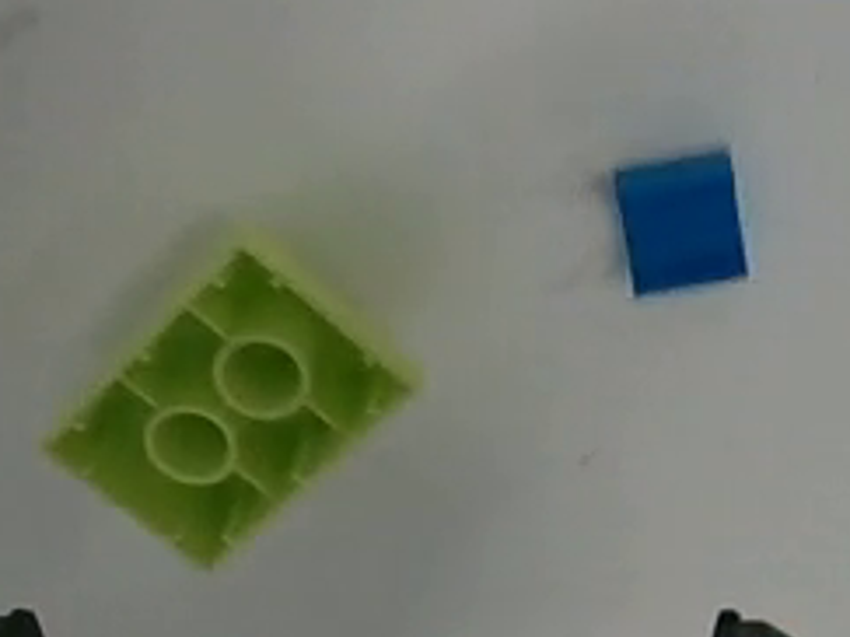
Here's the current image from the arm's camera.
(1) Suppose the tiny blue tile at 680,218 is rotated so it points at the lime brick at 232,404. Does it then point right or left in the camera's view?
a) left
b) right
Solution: a
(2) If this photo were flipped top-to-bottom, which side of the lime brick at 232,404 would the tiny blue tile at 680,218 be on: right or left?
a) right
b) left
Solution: a
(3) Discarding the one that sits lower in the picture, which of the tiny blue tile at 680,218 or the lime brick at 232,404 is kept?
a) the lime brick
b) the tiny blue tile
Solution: b
